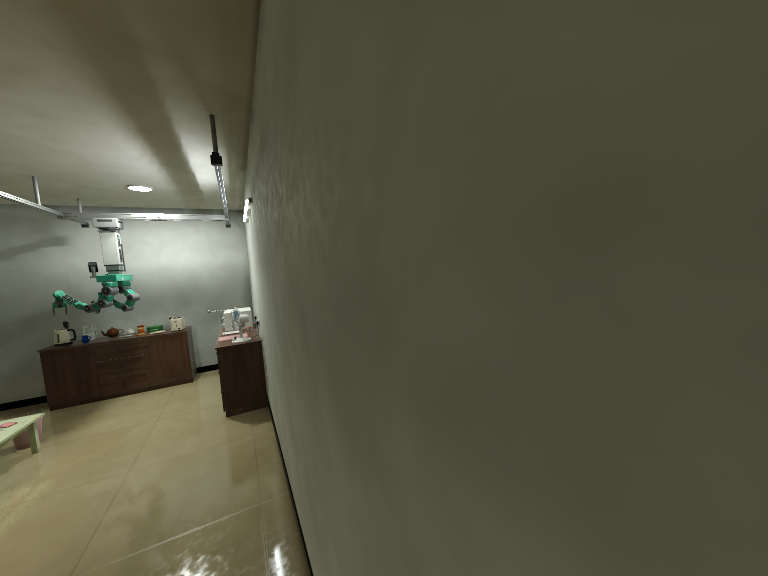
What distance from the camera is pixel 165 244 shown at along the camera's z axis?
4.63m

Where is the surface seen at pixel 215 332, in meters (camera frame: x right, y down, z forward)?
(-2.909, 0.768, 4.989)

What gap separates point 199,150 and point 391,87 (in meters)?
2.96

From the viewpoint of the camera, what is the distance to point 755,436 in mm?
128

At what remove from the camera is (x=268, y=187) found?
62.09 inches

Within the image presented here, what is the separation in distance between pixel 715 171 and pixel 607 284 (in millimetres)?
68

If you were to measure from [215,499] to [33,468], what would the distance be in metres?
2.00

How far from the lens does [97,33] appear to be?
132.1 cm

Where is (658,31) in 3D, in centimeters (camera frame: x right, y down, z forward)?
(13.6, -12.7, 14.3)

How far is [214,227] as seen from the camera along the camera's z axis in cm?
492.1

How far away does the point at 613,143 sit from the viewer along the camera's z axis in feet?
0.54

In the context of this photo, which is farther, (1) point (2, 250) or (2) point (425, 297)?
(1) point (2, 250)

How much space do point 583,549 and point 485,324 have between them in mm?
168

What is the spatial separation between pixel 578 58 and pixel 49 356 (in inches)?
228.07

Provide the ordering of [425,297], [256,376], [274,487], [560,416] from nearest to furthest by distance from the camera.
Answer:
[560,416], [425,297], [274,487], [256,376]

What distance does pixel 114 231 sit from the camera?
11.643 feet

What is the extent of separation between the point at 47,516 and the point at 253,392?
165.1 cm

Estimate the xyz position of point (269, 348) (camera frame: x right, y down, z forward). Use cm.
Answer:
(-103.4, 54.6, 260.9)

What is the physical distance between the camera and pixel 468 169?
0.866ft

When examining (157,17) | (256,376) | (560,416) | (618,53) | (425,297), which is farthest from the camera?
(256,376)

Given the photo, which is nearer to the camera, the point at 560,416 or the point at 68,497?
the point at 560,416

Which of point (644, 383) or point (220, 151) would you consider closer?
point (644, 383)

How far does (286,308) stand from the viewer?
1.40 meters
